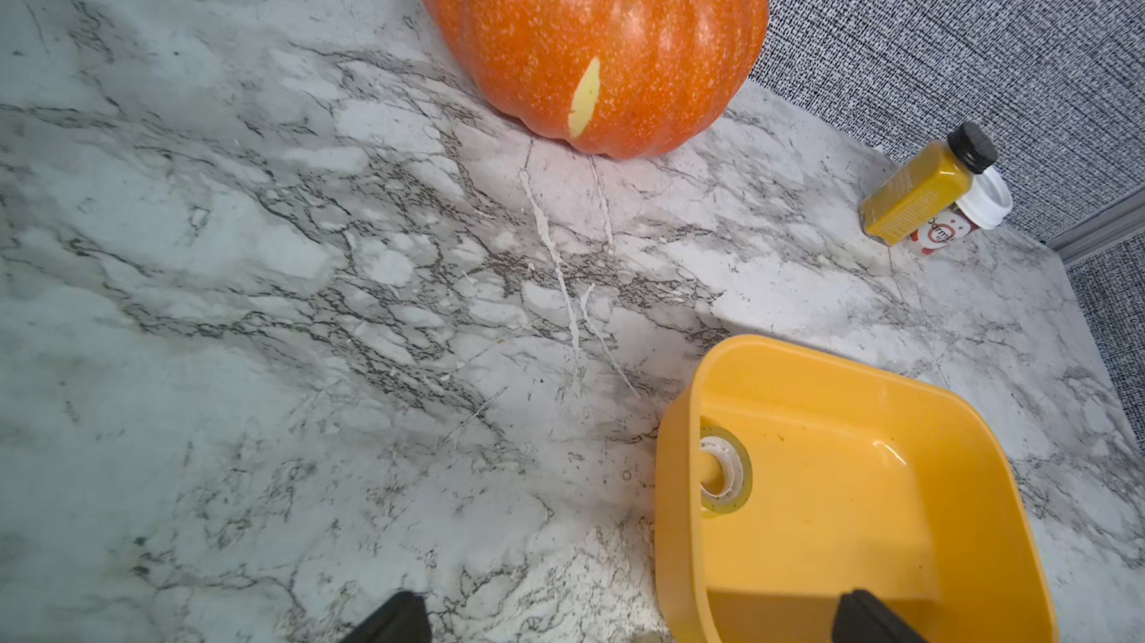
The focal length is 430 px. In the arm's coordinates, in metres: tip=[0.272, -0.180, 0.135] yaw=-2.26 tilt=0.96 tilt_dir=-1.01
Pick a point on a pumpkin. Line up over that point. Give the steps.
Pumpkin: pixel (617, 62)
Going straight down, the gripper lands at: (514, 592)
Error right in the picture ≈ 0.014 m
Error up in the picture ≈ 0.239 m
Picture right, in the arm's axes = (cos(yaw), sin(yaw)) = (cos(-2.26), sin(-2.26)) = (-0.636, -0.772)
Picture up, in the arm's axes = (-sin(yaw), cos(yaw)) = (0.772, -0.636)
Move = error right * picture right + error up * picture up = 0.014 * (-0.636, -0.772) + 0.239 * (0.772, -0.636) = (0.176, -0.163) m
New position = tip + move = (0.272, -0.180) + (0.176, -0.163) = (0.448, -0.343) m
Distance to move = sqrt(0.176^2 + (-0.163)^2) = 0.240 m
Lined up before the move (within 0.02 m)? 0.240 >= 0.02, so no
